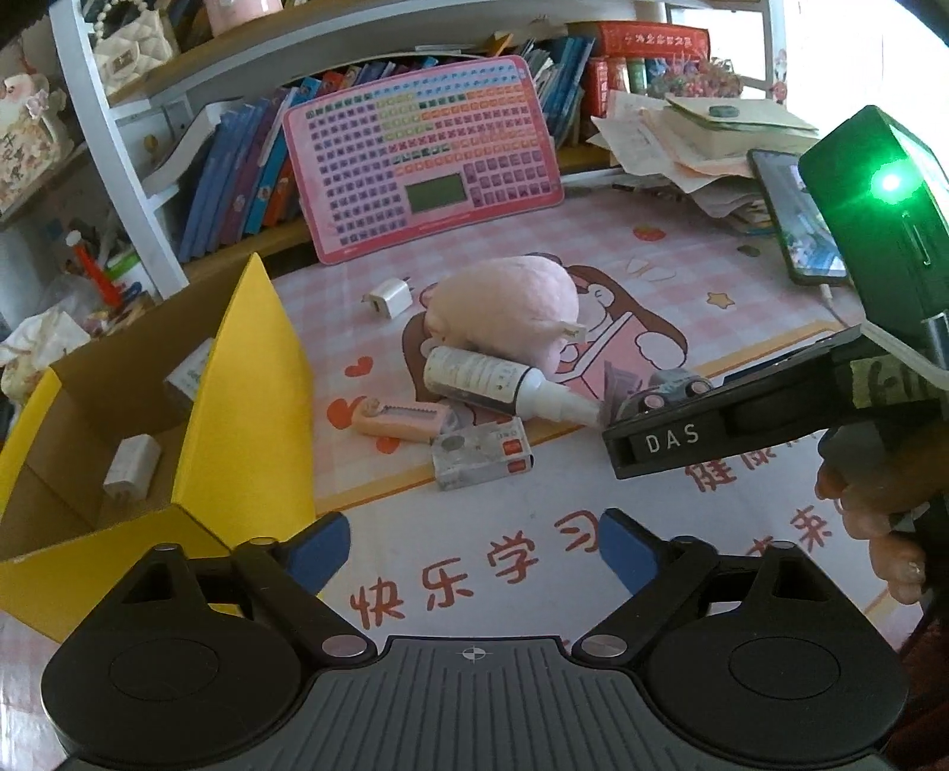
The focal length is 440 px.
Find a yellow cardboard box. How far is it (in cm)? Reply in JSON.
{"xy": [232, 480], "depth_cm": 16.3}
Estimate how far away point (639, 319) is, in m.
0.332
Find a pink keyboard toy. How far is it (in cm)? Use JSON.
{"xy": [400, 159], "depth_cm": 46.3}
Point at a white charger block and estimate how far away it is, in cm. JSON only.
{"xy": [133, 467], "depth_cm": 27.5}
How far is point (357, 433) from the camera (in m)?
0.296
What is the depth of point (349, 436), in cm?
29.6
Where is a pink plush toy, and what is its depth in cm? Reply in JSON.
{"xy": [512, 309], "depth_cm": 26.5}
